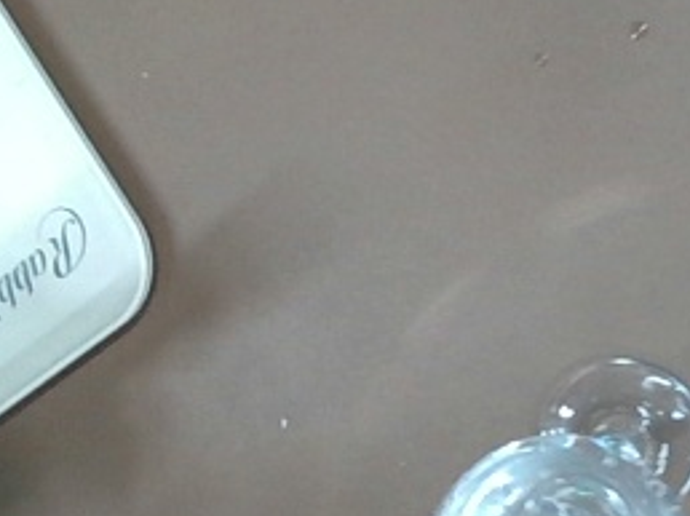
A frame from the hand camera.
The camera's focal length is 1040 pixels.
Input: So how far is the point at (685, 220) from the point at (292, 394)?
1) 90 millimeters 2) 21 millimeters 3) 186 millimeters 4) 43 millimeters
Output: 3
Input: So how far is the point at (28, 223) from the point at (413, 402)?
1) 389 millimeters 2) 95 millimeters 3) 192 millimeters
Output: 3
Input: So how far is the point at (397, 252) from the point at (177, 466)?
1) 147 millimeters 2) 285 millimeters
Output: 1
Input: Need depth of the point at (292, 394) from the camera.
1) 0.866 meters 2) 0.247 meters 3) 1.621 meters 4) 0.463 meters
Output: 4
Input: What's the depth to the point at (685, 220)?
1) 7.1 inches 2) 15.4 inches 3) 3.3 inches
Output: 2
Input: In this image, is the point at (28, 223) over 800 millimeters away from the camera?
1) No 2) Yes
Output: 1
